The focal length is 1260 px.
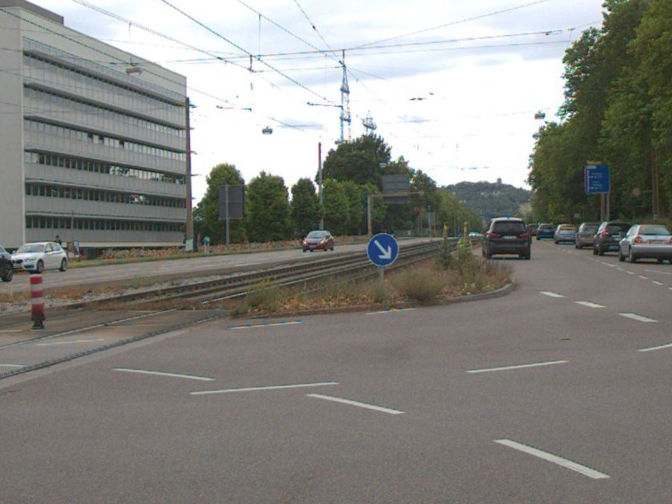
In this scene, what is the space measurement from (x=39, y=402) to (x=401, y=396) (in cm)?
317

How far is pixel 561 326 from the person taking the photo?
18182 mm

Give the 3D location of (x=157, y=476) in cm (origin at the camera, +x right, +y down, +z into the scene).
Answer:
(-110, 132, 786)

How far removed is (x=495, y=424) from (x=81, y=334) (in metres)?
10.1

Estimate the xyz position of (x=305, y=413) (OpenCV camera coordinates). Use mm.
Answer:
(-242, 1241, 10211)

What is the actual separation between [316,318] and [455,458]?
39.9 ft

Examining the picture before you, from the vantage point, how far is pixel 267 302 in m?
21.7

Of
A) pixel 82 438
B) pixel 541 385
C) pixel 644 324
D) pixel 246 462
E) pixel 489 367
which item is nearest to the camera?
pixel 246 462

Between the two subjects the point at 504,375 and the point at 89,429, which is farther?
the point at 504,375

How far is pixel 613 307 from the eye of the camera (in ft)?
71.6

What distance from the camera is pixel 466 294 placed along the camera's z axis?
24.3m

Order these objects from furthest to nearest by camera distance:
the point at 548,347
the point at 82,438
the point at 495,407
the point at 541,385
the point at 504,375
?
the point at 548,347 > the point at 504,375 > the point at 541,385 > the point at 495,407 > the point at 82,438

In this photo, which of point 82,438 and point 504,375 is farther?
point 504,375

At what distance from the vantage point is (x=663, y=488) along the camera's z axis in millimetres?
7173

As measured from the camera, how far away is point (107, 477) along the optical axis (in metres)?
7.79

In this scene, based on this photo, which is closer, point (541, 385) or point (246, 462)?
point (246, 462)

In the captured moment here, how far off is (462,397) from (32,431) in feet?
12.2

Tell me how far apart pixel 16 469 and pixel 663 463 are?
409 cm

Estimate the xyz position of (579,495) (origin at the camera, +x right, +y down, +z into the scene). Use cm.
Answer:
(138, 131, 708)

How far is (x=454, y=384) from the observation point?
39.3 feet

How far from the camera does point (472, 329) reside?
59.1ft

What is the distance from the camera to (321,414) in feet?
34.2

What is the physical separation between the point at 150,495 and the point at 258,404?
136 inches
